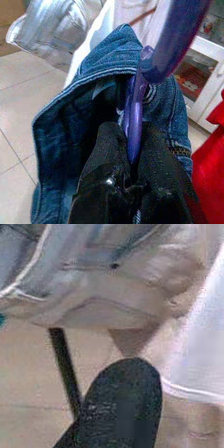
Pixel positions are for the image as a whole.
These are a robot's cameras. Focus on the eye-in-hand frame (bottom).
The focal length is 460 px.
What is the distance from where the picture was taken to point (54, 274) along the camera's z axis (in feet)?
1.429

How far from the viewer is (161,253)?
0.462 m

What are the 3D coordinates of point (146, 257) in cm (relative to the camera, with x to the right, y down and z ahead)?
(3.6, -8.0, 47.0)

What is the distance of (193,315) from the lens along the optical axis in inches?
15.39

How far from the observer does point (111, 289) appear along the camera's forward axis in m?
0.511

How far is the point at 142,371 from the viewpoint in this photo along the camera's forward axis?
0.298 ft

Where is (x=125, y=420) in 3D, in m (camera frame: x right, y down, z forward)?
(0.002, 0.014, 0.073)

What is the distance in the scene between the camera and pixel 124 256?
46.8cm

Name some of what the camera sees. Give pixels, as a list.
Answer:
- white garment [215,337]

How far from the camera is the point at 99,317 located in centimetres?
56.2

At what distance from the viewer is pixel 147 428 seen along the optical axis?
81 millimetres
